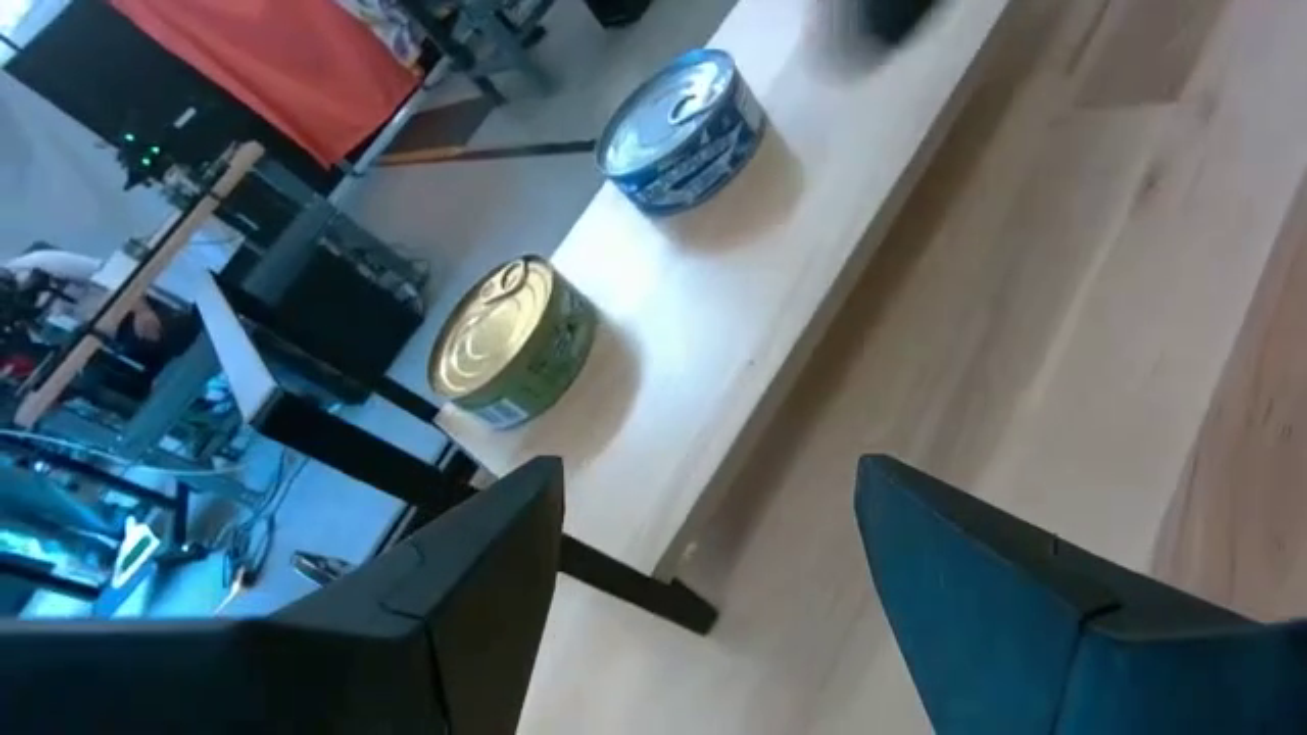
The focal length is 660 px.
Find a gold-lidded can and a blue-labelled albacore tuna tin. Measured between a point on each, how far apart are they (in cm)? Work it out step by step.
Gold-lidded can: at (515, 339), depth ≈ 30.5 cm
Blue-labelled albacore tuna tin: at (683, 133), depth ≈ 31.4 cm
Offset in the image plane ≈ 12.5 cm
Depth offset = 31.4 - 30.5 = 0.9 cm
Total distance = √(offset in the image plane² + depth offset²) = √(12.5² + 0.9²) = 12.5 cm
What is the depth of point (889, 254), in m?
0.301
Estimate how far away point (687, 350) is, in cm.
28.1
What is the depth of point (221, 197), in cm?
240.6
